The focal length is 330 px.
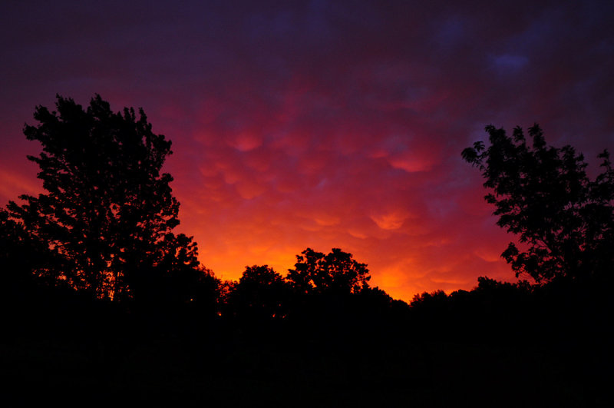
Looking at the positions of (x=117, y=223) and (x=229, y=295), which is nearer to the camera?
(x=117, y=223)

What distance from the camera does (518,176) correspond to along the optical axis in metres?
24.9

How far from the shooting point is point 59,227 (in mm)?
16484

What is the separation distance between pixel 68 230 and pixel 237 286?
114ft

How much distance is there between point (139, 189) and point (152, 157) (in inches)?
97.8

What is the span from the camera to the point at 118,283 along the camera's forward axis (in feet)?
58.0

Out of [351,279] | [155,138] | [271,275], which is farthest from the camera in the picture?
[271,275]

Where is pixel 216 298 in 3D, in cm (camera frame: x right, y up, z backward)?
(-737, -765, -2639)

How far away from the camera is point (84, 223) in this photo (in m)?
17.1

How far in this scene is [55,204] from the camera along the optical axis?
54.9ft

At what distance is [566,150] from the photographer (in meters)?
23.4

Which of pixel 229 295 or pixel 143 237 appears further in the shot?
pixel 229 295

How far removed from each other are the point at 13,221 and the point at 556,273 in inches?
1318

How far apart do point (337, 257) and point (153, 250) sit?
2864cm

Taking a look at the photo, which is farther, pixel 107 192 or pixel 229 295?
pixel 229 295

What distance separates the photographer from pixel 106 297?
17.7 m

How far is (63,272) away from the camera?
16.6 m

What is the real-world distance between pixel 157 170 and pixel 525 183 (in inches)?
1028

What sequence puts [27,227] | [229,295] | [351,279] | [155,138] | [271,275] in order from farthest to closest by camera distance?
[271,275], [229,295], [351,279], [155,138], [27,227]

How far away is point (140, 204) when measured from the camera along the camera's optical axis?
1862cm

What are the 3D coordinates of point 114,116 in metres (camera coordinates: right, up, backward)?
(-11.31, 5.15, -19.16)

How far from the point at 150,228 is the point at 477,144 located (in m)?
25.4

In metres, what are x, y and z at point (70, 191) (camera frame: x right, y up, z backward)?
(-12.54, 0.65, -17.25)
